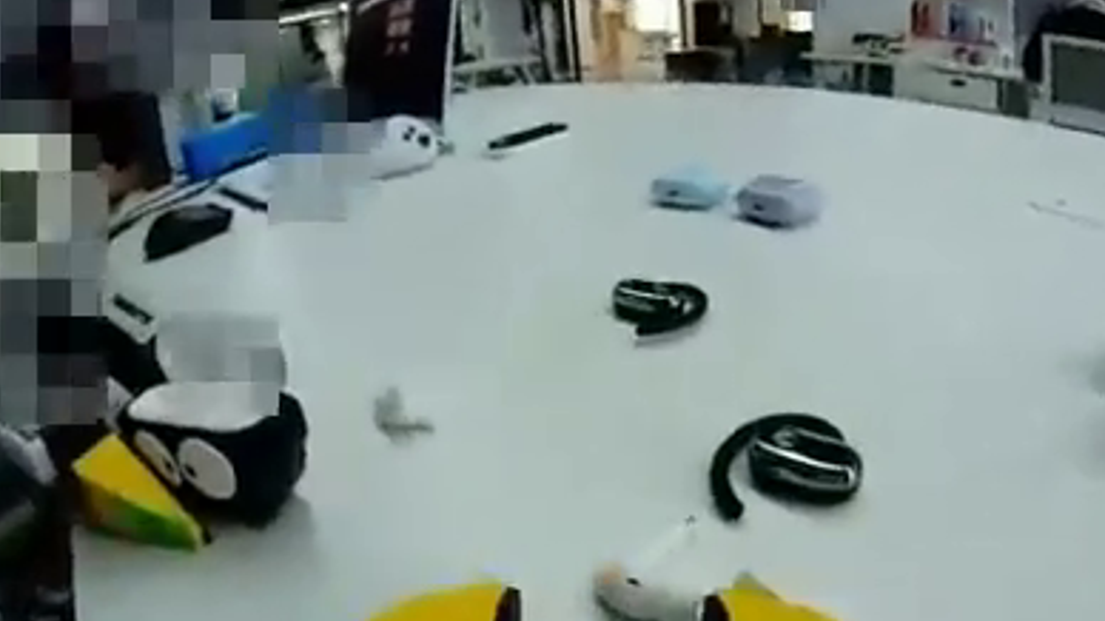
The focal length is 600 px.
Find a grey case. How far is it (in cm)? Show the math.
Position in the image: (781, 197)
Opposite edges: (735, 197), (817, 206)
Size in pixels = √((817 − 735)² + (206 − 197)²) = 82 px
Real size ≈ 5.2 cm
Distance from the camera = focal length × real size ÷ size in pixels = 600 × 5.2 ÷ 82 = 38.0 cm
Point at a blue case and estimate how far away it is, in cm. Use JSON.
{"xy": [687, 189], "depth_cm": 39.7}
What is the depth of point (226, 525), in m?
0.152
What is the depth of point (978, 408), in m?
0.180
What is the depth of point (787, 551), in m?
0.140
